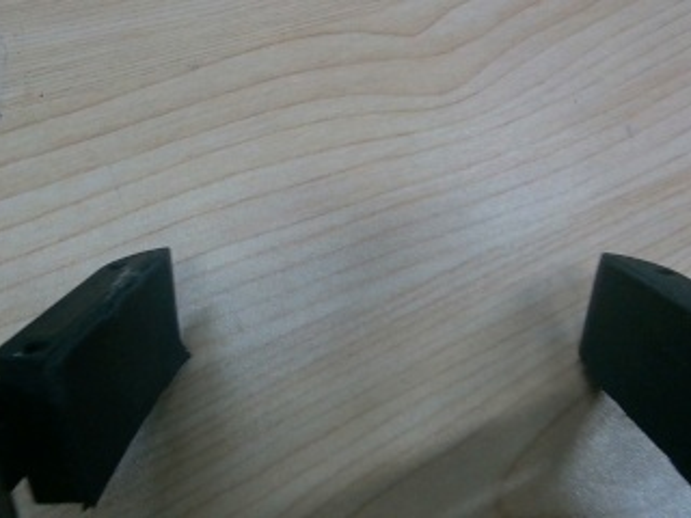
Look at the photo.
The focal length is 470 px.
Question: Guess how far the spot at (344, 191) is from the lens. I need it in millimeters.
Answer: 117 mm.

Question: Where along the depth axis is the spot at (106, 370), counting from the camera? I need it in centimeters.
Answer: 6.7 cm.

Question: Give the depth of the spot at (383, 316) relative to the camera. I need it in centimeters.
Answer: 10.3 cm.

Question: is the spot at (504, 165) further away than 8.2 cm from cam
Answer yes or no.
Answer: Yes.

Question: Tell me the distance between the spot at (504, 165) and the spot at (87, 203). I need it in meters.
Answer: 0.106 m.

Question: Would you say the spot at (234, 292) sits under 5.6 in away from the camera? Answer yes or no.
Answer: Yes.

